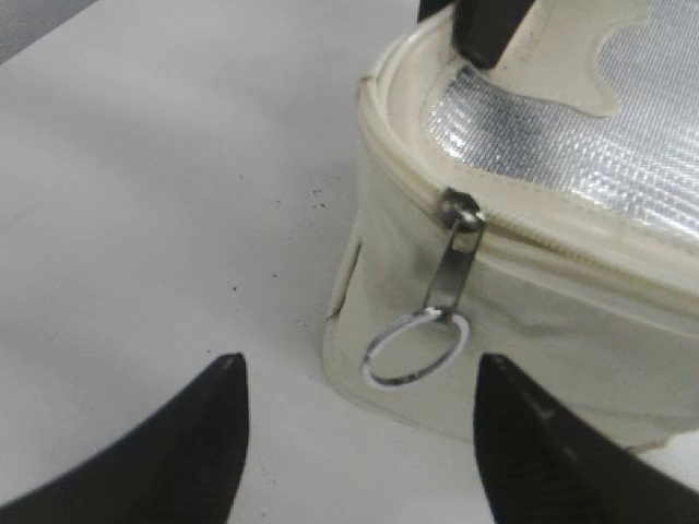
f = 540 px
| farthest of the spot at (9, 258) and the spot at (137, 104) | the spot at (137, 104) |
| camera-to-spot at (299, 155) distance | 34.0 cm |
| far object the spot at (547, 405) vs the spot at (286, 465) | the spot at (286, 465) |
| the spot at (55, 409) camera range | 25.6 cm |
